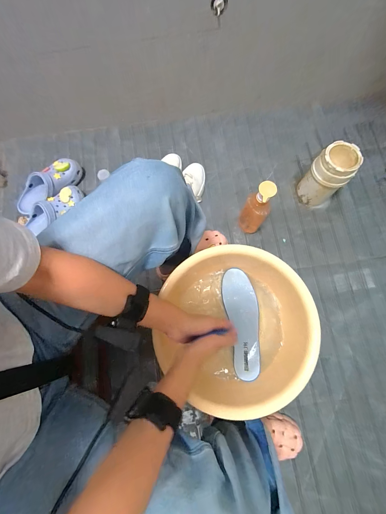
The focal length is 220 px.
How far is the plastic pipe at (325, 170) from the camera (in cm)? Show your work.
Opposite edges: (355, 144), (300, 202)
Actual span ≈ 24.7 cm
Span in pixels = sqrt((355 - 300)^2 + (202 - 144)^2) = 80 px
Depth = focal length * actual span / span in pixels = 220 * 24.7 / 80 = 67.9 cm
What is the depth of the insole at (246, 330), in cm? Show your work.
Opposite edges: (234, 268), (253, 380)
Actual span ≈ 26.1 cm
Span in pixels = sqrt((253 - 234)^2 + (380 - 268)^2) = 114 px
Depth = focal length * actual span / span in pixels = 220 * 26.1 / 114 = 50.4 cm
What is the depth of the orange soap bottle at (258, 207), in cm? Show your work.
Opposite edges: (270, 180), (244, 232)
Actual span ≈ 16.8 cm
Span in pixels = sqrt((270 - 244)^2 + (232 - 180)^2) = 58 px
Depth = focal length * actual span / span in pixels = 220 * 16.8 / 58 = 63.7 cm
